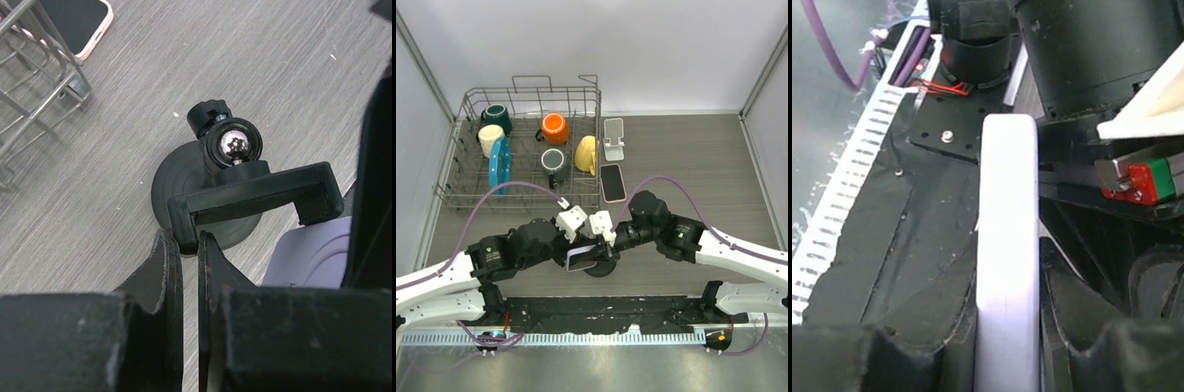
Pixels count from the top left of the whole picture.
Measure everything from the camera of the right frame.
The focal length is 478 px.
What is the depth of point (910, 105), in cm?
43.7
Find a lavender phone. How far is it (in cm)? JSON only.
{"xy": [1009, 263], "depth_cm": 9.3}
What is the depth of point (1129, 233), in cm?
13.9
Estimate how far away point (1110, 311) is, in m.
0.086
